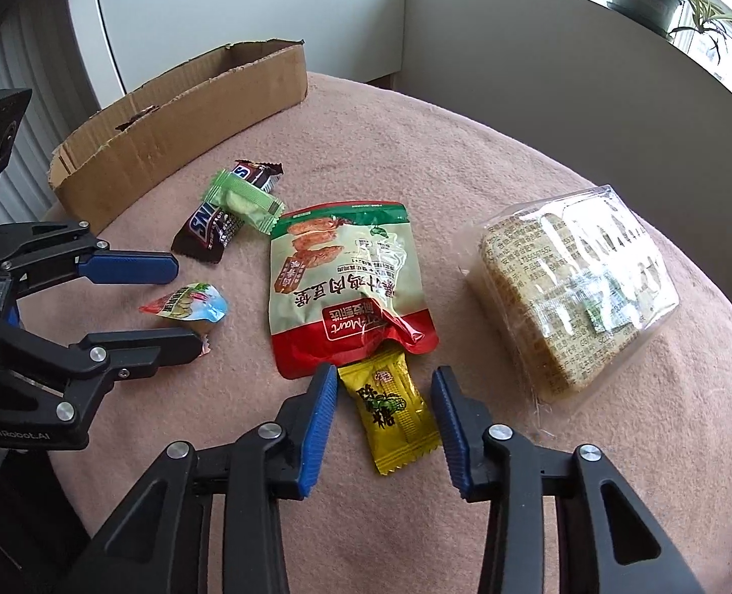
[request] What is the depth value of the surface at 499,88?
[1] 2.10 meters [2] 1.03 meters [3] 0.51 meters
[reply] 3
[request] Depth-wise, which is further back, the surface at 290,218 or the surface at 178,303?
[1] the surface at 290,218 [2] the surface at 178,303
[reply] 1
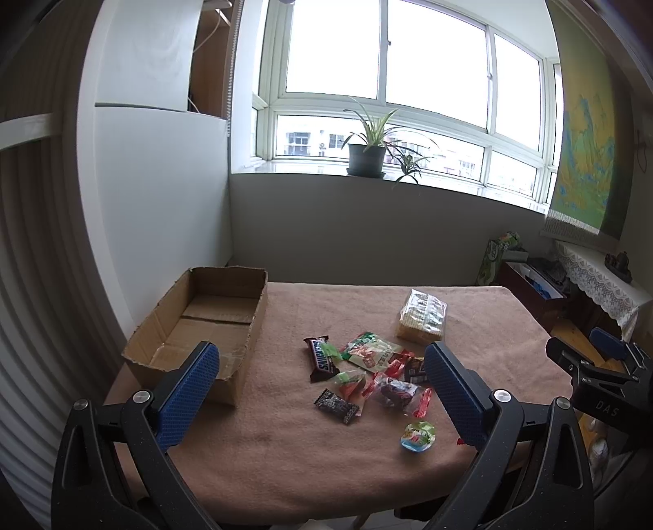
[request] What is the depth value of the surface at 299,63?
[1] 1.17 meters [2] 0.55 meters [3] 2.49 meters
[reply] 1
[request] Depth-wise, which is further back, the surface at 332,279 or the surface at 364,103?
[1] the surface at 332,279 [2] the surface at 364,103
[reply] 2
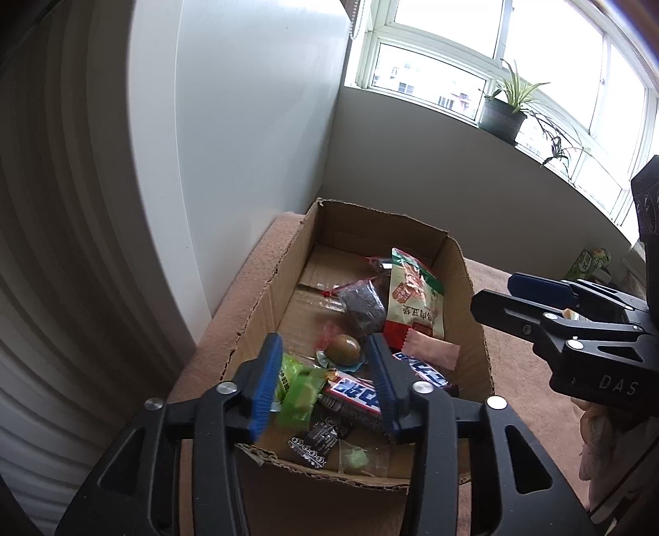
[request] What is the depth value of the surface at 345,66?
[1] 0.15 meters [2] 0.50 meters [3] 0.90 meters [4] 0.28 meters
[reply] 2
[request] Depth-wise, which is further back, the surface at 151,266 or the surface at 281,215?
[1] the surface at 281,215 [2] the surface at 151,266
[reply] 1
